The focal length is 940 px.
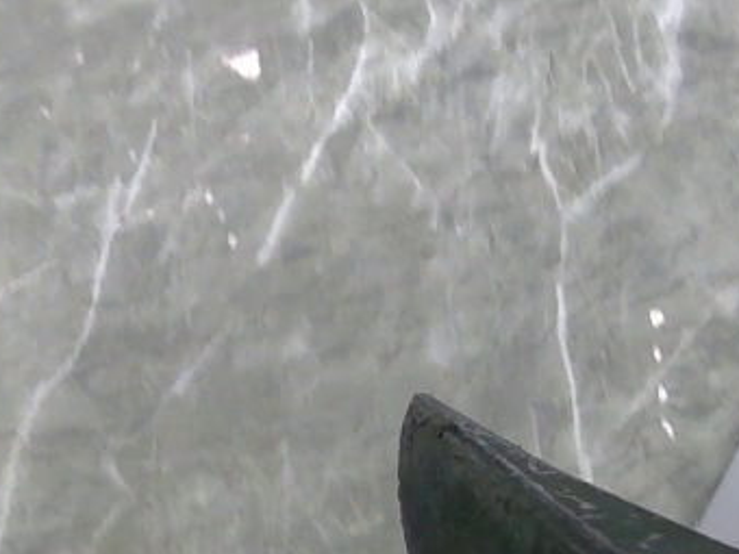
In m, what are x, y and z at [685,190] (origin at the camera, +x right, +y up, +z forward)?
(0.083, 0.023, 0.280)

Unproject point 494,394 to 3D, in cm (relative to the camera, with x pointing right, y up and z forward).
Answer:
(3.0, -3.0, 24.8)

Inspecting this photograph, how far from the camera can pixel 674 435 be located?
0.247 meters

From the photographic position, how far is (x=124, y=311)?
0.817 ft

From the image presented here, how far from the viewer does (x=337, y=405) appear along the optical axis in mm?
243

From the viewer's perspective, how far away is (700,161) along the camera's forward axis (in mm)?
285

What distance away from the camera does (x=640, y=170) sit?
0.282 metres

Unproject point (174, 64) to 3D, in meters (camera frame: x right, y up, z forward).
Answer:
(-0.060, 0.066, 0.288)

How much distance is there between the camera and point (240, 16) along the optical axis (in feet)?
0.977

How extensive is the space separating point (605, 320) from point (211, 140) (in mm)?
118

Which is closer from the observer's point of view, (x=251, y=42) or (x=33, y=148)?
(x=33, y=148)

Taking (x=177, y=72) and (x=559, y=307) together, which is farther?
(x=177, y=72)

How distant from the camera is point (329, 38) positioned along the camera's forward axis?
29.6 cm

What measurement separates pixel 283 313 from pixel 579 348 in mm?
75

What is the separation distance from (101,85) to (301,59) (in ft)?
0.204

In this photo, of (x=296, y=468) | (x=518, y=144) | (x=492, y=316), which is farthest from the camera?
(x=518, y=144)

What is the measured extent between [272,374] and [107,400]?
44 millimetres

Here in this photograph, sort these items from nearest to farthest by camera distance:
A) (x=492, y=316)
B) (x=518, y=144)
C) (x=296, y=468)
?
(x=296, y=468) < (x=492, y=316) < (x=518, y=144)

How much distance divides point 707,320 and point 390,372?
81 mm

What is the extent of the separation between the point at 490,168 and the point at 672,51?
6.9 cm

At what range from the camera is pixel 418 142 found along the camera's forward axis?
11.07 inches

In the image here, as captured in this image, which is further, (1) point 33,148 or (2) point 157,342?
(1) point 33,148

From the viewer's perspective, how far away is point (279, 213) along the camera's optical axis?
10.50 inches
